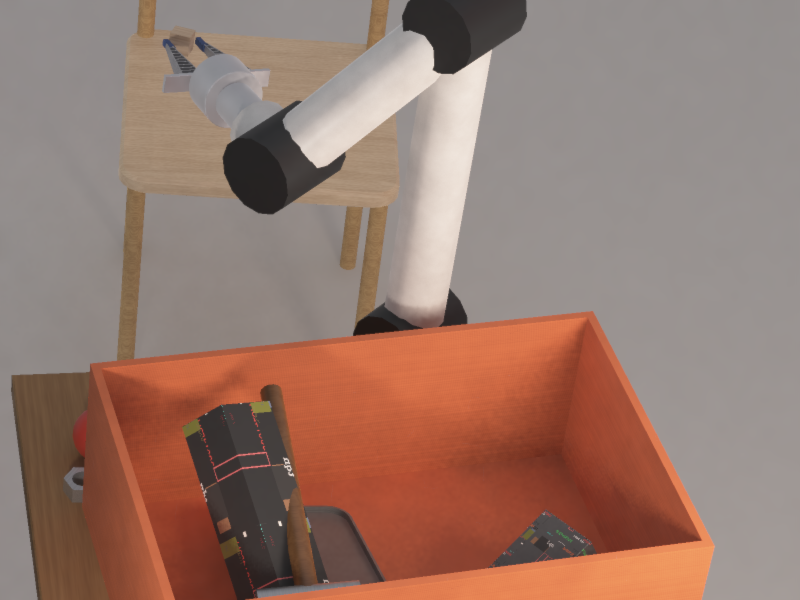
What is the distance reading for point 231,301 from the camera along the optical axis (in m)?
5.10

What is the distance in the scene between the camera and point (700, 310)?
205.53 inches

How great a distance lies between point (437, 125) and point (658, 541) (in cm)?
52.7

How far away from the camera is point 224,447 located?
3.19 m

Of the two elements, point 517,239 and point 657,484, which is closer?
point 657,484

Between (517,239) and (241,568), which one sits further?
(517,239)

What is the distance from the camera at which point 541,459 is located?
11.779 feet

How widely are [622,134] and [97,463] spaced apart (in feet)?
8.08

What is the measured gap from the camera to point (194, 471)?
3444 mm

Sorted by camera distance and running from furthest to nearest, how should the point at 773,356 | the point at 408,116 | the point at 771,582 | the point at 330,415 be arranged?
the point at 408,116 → the point at 773,356 → the point at 771,582 → the point at 330,415

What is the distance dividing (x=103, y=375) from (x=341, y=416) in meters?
0.30

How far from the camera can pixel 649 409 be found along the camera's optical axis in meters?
5.00

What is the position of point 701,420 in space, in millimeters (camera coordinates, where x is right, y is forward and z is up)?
(508, 4990, -203)

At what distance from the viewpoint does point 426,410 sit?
3.49m

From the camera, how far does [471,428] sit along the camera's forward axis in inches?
138.94

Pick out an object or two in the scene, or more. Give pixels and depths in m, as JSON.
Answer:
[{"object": "cube", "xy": [182, 39], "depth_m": 3.541}]

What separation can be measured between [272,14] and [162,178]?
1270mm

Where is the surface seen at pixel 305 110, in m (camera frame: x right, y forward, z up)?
(-0.105, 3.284, 0.210)
